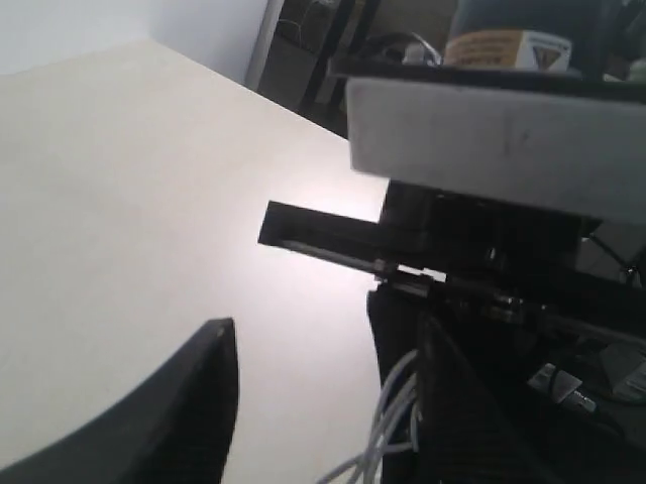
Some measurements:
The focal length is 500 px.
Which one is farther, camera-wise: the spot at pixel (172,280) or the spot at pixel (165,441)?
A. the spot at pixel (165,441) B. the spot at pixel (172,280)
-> B
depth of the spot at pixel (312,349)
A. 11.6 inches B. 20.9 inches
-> B
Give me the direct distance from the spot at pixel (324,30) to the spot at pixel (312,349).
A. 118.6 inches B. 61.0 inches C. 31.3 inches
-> A
